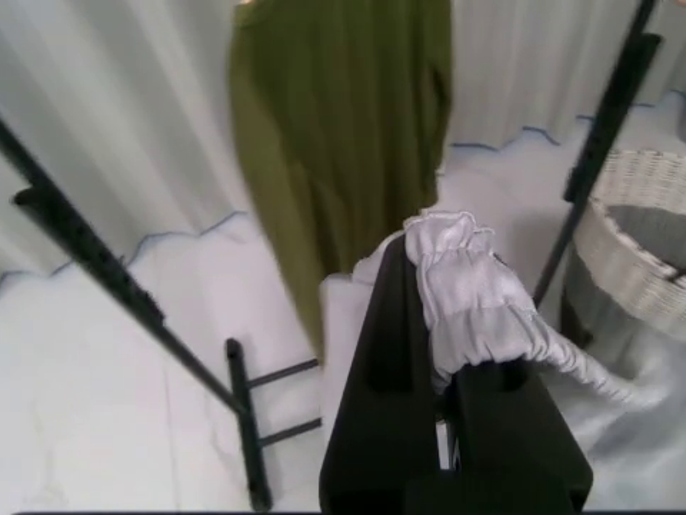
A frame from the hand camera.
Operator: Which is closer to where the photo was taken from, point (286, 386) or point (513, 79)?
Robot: point (286, 386)
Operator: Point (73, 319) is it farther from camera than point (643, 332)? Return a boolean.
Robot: true
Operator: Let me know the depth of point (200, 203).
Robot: 134.5 cm
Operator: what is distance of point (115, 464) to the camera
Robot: 105.2 cm
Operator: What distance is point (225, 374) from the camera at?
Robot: 114.2 cm
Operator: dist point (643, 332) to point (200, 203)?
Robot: 113.1 cm
